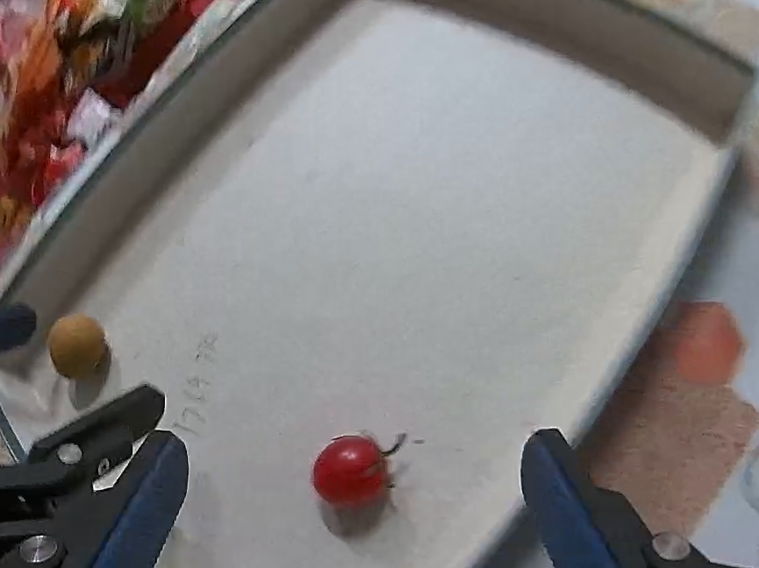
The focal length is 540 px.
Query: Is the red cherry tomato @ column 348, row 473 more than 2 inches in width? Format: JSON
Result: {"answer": false}
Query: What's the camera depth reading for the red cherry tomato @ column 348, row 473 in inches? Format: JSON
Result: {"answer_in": 6.2}
